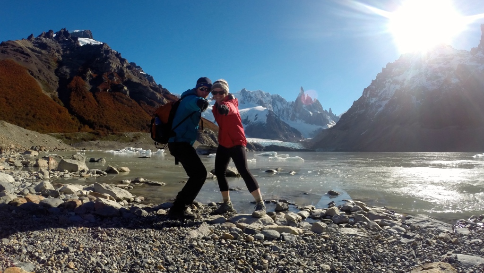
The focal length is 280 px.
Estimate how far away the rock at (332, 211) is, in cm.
542.2
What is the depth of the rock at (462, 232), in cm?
420.3
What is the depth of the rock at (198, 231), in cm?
369.3
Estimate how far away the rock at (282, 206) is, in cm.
609.4
